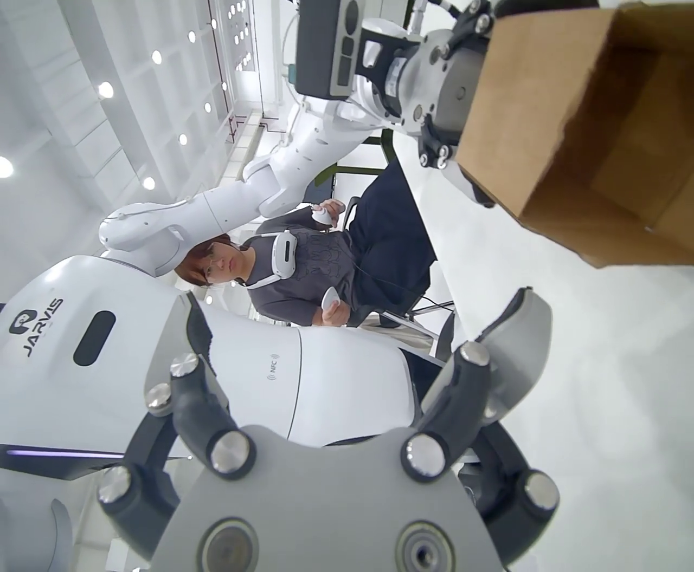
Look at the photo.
So how far away from us is the surface at (x=135, y=287) in this picture? A rough figure will do.
Its depth is about 358 mm.
So how far away from us is the surface at (x=264, y=510) in this picture? A rough figure will do.
Its depth is about 49 mm.
So how far away from us is the surface at (x=378, y=46) in this picture? A rough figure will do.
Its depth is about 214 mm.
So how far away from us is the surface at (x=134, y=196) in this picture? A rough figure will do.
Its depth is about 4551 mm.
So how far away from us is the surface at (x=361, y=279) in this picture? A rough figure will do.
Its depth is about 857 mm.
So how far away from us is the surface at (x=250, y=331) in this picture? A rough figure will do.
Its depth is about 414 mm.
